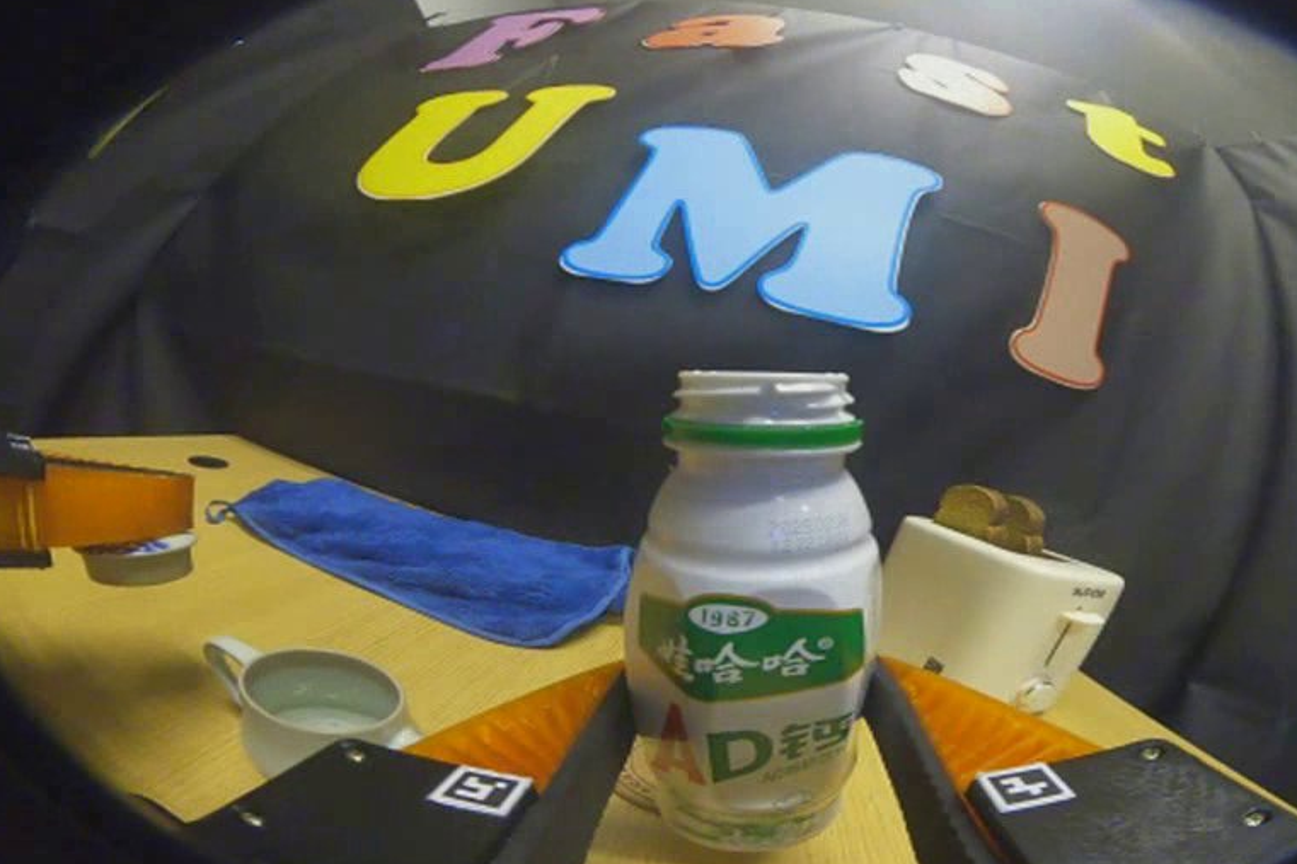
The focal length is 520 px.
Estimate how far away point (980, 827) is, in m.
0.06
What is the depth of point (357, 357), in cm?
52.9
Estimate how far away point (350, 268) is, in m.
0.49
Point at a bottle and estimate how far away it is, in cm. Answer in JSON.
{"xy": [757, 563], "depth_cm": 10.4}
